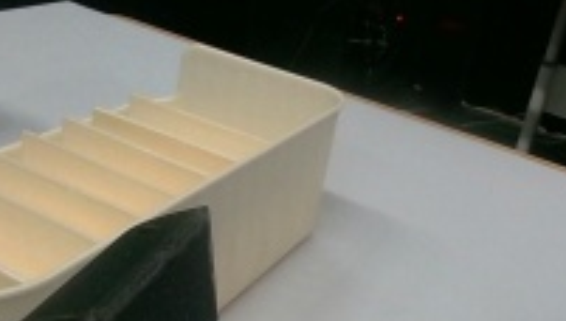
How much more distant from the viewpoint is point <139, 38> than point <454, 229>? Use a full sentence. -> Point <139, 38> is farther from the camera than point <454, 229> by 29.1 centimetres.
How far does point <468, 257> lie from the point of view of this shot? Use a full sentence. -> In this image, the depth of point <468, 257> is roughly 38.4 centimetres.
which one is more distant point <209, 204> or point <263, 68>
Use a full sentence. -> Ranking point <209, 204> and point <263, 68> by depth, the farther comes out as point <263, 68>.
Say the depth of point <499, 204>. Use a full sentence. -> Point <499, 204> appears at a camera distance of 45.0 centimetres.
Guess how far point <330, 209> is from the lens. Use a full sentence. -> Point <330, 209> appears at a camera distance of 42.2 centimetres.
